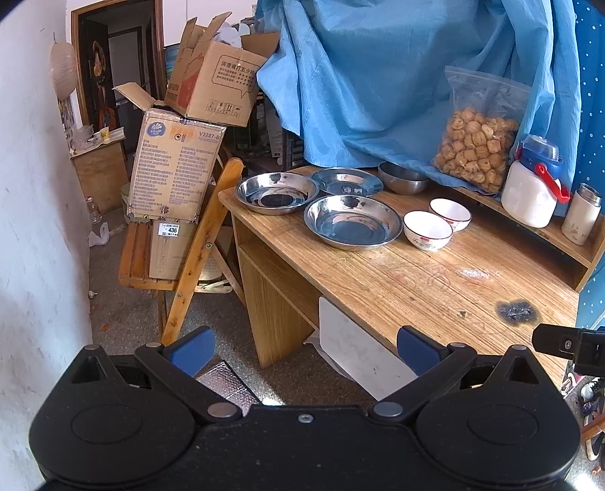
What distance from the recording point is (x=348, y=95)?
0.63m

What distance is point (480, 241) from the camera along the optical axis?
0.48 meters

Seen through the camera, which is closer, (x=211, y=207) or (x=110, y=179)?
(x=211, y=207)

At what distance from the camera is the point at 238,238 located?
2.119 ft

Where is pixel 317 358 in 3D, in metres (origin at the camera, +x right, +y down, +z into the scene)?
(0.042, 0.395, 1.104)

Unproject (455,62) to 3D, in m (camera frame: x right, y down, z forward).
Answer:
(0.323, -0.434, 0.439)

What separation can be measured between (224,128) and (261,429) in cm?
70.0

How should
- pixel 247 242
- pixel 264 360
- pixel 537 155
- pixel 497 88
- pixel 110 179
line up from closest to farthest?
pixel 537 155 → pixel 497 88 → pixel 247 242 → pixel 264 360 → pixel 110 179

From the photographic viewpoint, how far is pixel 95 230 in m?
1.76

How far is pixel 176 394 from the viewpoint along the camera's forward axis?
0.06 meters

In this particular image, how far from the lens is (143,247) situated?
0.89 metres

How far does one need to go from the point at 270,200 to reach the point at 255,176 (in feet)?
0.23

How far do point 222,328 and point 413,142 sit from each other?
1041 millimetres

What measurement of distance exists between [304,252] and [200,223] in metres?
0.43

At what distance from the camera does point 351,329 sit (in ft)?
1.24

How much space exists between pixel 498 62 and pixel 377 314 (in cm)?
56.4

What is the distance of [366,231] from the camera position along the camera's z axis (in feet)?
1.55

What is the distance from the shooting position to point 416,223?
0.47 m

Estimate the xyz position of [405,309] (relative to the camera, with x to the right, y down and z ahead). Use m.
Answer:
(0.128, 0.062, 0.351)

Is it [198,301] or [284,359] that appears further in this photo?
[198,301]

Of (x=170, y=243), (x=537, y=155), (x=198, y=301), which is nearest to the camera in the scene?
(x=537, y=155)

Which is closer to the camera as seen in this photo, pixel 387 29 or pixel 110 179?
pixel 387 29

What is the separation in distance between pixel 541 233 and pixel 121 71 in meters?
4.53
